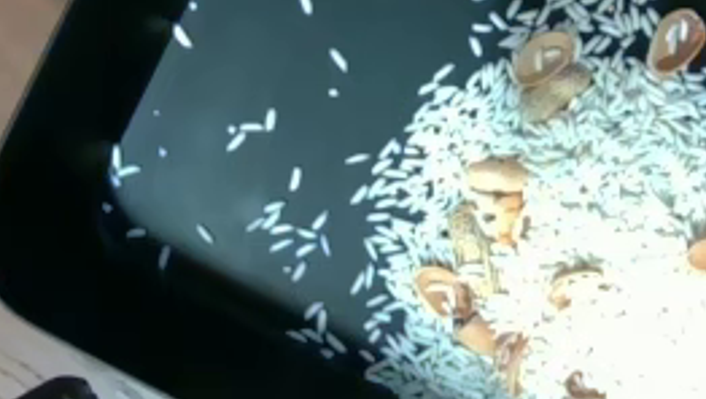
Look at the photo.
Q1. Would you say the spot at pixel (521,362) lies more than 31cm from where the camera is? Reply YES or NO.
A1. NO

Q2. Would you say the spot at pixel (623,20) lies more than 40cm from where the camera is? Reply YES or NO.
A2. NO

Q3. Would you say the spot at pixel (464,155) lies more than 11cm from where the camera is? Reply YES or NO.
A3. YES

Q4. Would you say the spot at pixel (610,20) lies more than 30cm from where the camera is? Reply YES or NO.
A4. NO

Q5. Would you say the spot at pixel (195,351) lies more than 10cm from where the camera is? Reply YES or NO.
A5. YES

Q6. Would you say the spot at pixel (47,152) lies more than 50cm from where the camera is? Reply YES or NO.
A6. NO

